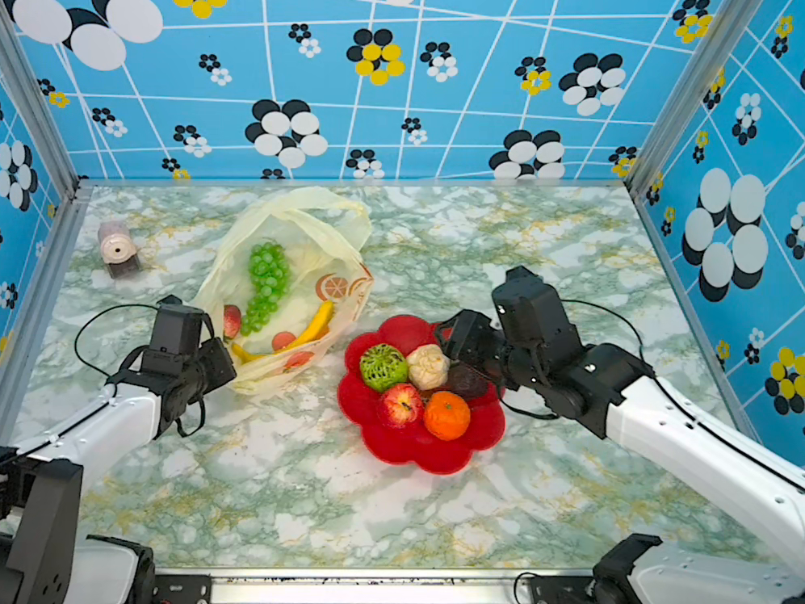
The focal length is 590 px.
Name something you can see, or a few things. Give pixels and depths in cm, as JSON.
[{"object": "small pink roll object", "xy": [116, 242], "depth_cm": 102.2}]
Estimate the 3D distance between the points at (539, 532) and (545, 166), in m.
0.717
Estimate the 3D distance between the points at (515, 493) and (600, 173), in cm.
71.6
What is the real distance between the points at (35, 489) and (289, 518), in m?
0.463
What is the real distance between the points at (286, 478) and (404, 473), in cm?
17.0
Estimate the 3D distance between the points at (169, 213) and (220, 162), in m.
0.153
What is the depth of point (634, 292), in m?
1.061
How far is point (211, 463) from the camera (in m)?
0.872
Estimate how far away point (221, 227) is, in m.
1.159
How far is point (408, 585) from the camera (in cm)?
78.3
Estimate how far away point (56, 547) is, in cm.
44.4
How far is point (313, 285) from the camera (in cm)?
106.5
